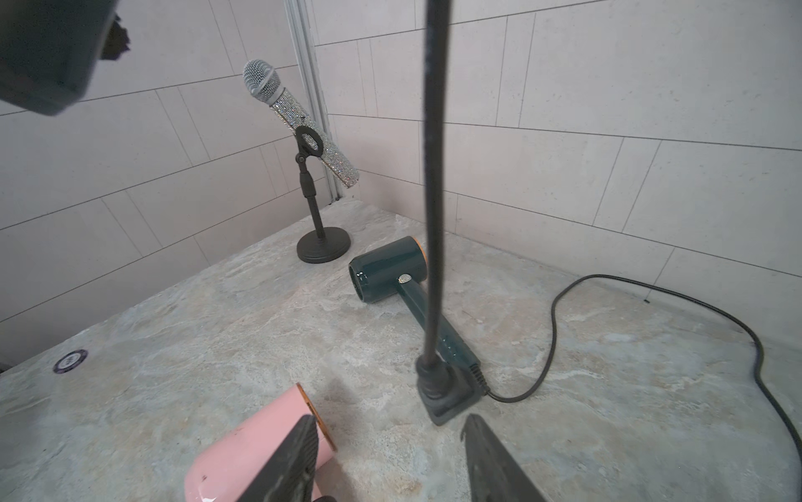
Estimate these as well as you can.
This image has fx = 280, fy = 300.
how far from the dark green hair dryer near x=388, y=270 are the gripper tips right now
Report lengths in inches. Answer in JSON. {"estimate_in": 13.4}
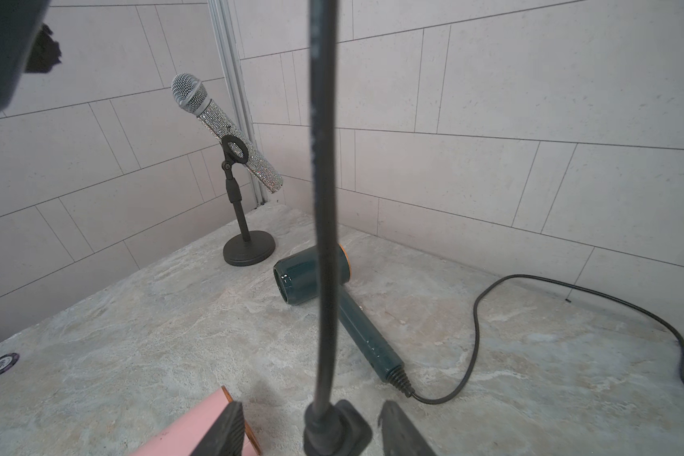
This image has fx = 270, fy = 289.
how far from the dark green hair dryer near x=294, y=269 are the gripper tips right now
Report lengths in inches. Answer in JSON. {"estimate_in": 13.3}
